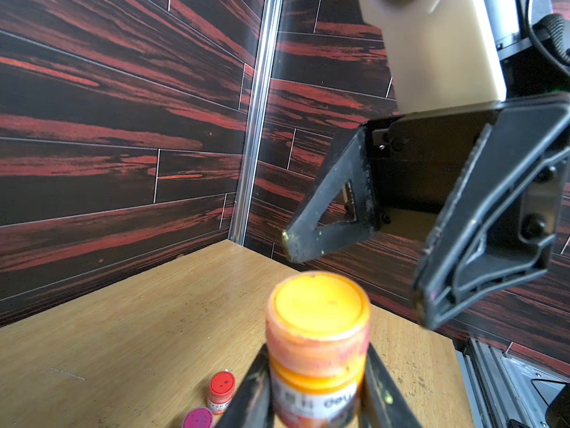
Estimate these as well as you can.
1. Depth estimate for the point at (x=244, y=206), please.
Around 30.9 inches.
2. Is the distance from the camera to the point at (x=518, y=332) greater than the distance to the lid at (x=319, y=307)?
Yes.
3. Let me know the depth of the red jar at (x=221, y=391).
Around 12.4 inches.
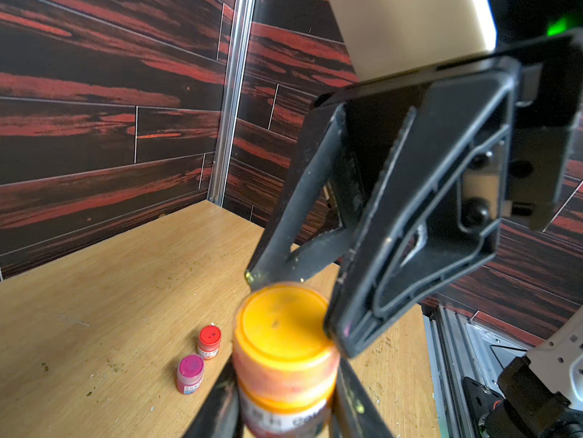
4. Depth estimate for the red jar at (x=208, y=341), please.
Around 13.7 inches.
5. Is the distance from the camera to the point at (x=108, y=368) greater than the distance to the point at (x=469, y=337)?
No.
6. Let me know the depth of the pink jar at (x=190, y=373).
Around 11.9 inches.
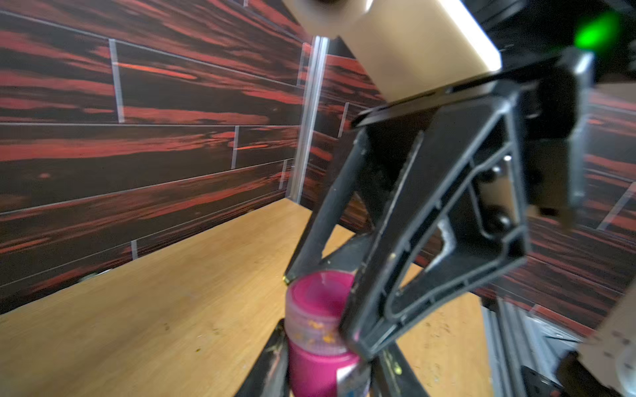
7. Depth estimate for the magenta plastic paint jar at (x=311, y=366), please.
Around 2.7 inches.
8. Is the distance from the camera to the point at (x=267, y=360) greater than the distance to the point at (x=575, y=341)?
No.
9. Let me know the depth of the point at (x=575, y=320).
Around 21.8 inches.
